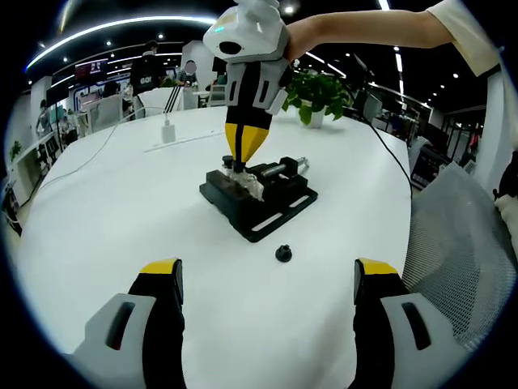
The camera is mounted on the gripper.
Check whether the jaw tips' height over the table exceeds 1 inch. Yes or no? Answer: Yes
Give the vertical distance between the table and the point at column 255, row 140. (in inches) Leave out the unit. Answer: 3.9
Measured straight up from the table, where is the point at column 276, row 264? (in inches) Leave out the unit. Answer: 0.0
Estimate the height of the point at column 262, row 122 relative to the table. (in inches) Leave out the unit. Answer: 4.8
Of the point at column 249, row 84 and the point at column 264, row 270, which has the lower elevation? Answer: point at column 264, row 270
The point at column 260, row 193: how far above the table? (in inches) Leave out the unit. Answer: 1.5
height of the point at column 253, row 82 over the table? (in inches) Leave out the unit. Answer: 6.5
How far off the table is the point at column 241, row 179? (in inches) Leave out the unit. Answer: 2.0
